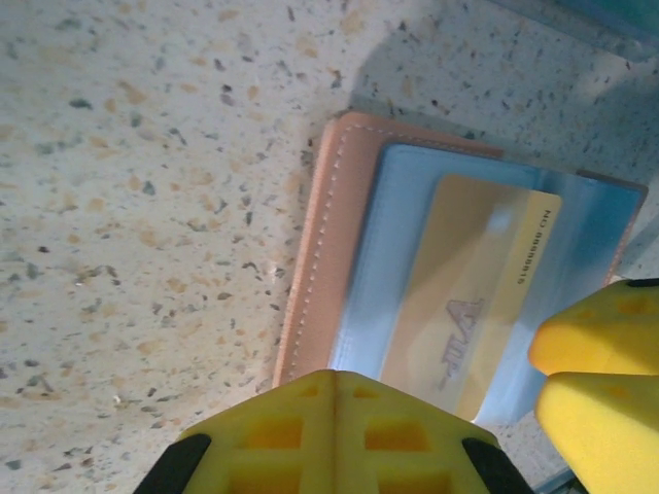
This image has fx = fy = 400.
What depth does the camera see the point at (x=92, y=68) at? about 0.064 meters
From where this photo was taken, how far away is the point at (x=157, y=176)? about 0.074 meters
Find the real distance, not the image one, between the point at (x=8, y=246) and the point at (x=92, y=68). about 0.033 meters
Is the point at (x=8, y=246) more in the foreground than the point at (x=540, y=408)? yes
